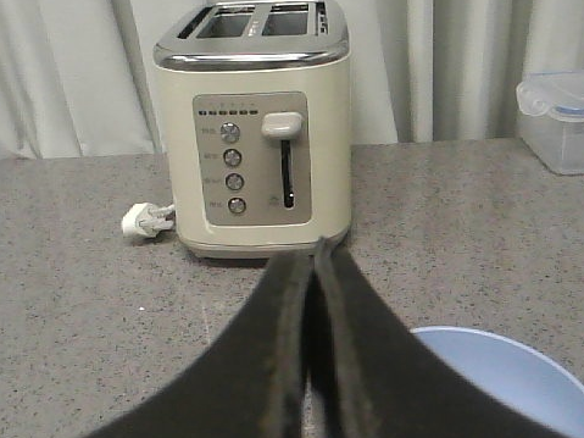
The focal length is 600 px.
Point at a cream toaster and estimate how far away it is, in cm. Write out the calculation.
Position in the image: (252, 72)
Endpoints: (164, 133), (350, 124)
Apparent size = √((350 − 164)² + (133 − 124)²) = 186 px
Actual size ≈ 14.2 cm
Distance from the camera = focal length × actual size / apparent size = 600 × 14.2 / 186 = 45.8 cm
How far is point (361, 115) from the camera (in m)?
0.710
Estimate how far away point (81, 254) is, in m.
0.527
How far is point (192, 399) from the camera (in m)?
0.069
